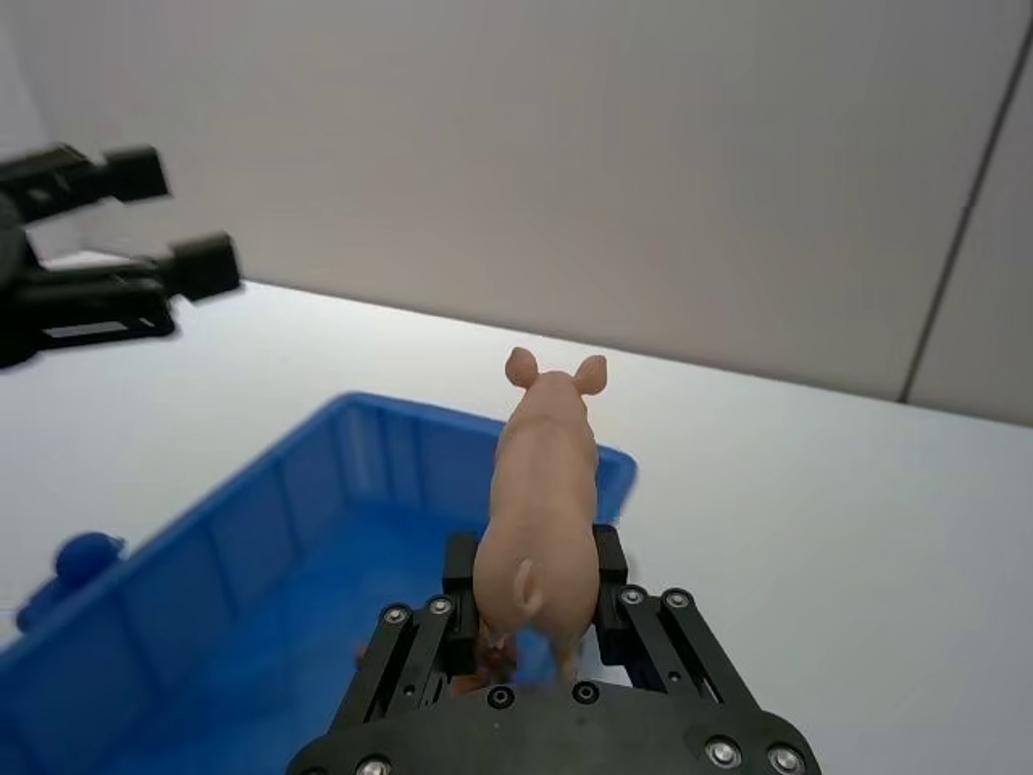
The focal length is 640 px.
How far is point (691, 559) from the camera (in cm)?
35.7
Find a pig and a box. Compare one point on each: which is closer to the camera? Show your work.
Pig: at (547, 486), depth ~ 15.2 cm
Box: at (244, 535), depth ~ 30.7 cm
Compare the depths: 15.2 < 30.7
Closer to the camera: pig
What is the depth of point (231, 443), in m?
0.46
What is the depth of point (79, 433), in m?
0.47
